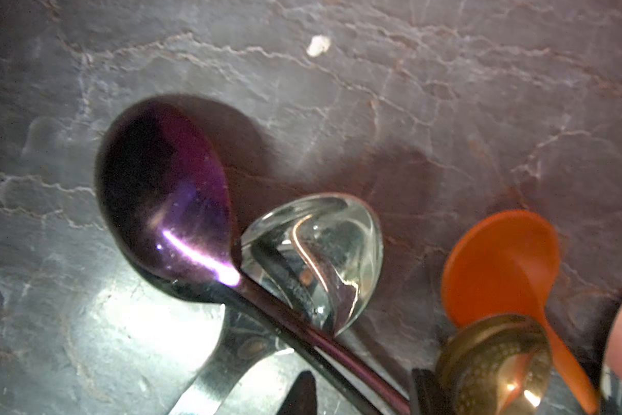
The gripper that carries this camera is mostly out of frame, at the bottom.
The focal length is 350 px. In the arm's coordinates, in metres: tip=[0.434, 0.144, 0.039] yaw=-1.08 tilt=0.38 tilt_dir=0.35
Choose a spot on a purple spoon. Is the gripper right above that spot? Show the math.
Purple spoon: pixel (166, 193)
Where the gripper would land: (360, 344)
Offset right in the picture ~ -0.054 m
Offset up in the picture ~ 0.052 m
Picture right, in the arm's axes = (cos(yaw), sin(yaw)) = (cos(-1.08), sin(-1.08)) = (0.471, -0.882)
Picture up, in the arm's axes = (-sin(yaw), cos(yaw)) = (0.882, 0.471)
Move = offset right * picture right + offset up * picture up = -0.054 * (0.471, -0.882) + 0.052 * (0.882, 0.471) = (0.020, 0.072) m
Target = tip + move = (0.434, 0.144) + (0.020, 0.072) = (0.454, 0.216) m
Length of the move = sqrt(0.020**2 + 0.072**2) = 0.075 m
Lined up (within 0.02 m)? 0.075 >= 0.02, so no
